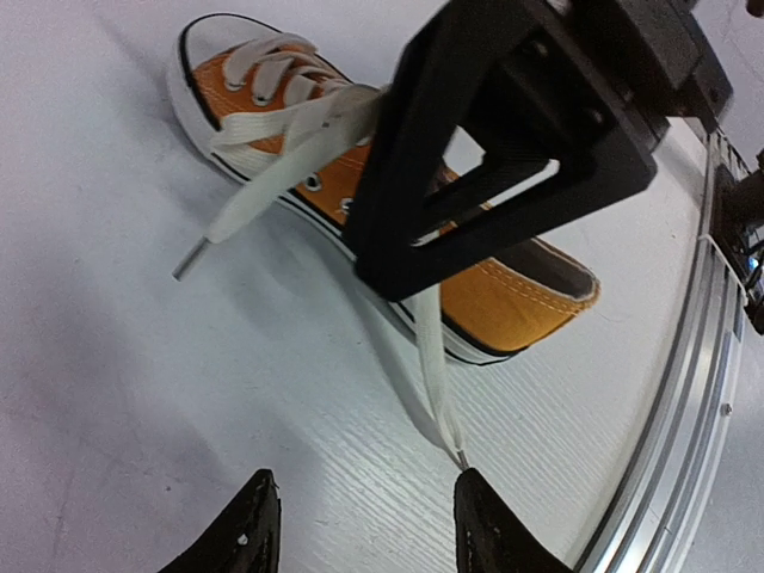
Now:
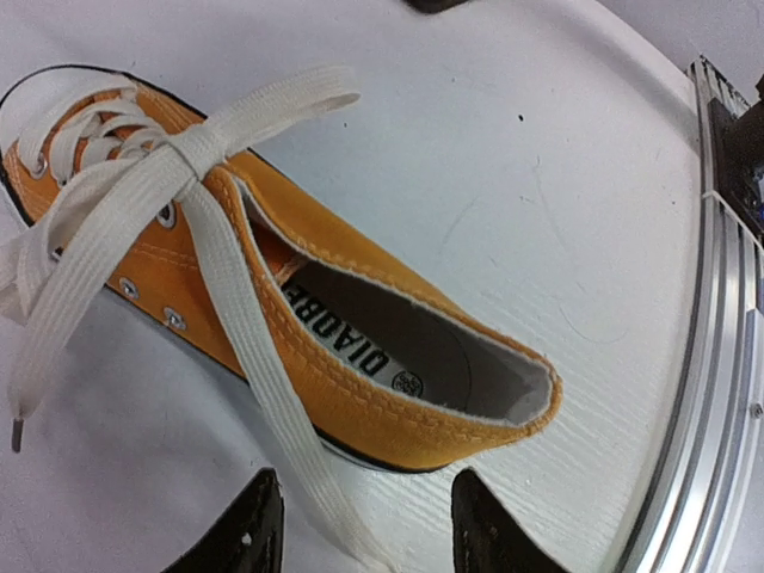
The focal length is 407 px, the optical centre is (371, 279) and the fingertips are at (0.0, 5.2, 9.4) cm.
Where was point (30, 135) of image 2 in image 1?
[241, 57]
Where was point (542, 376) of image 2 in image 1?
[588, 279]
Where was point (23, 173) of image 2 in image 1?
[218, 83]
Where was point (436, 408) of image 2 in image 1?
[530, 281]
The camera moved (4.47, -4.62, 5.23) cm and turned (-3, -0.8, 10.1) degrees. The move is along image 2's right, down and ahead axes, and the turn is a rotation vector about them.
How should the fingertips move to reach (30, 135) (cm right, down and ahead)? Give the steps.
In image 1: (241, 57)
Lens distortion: too large to triangulate
Depth by eye ≈ 10.1 cm
Right of the camera ≈ -11.9 cm
Down from the camera ≈ -5.0 cm
Offset = (right, down, depth) - fingertips = (-11.9, -5.0, 10.1) - (0.0, 5.2, 9.4) = (-11.9, -10.2, 0.7) cm
Between the fingers? no
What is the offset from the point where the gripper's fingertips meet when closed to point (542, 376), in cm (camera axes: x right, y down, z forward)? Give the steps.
In image 1: (588, 279)
Lens distortion: too large to triangulate
Depth by eye ≈ 9.2 cm
Right of the camera ≈ 4.2 cm
Down from the camera ≈ 2.4 cm
Offset = (right, down, depth) - fingertips = (4.2, 2.4, 9.2) - (0.0, 5.2, 9.4) = (4.2, -2.8, -0.2) cm
Between the fingers? no
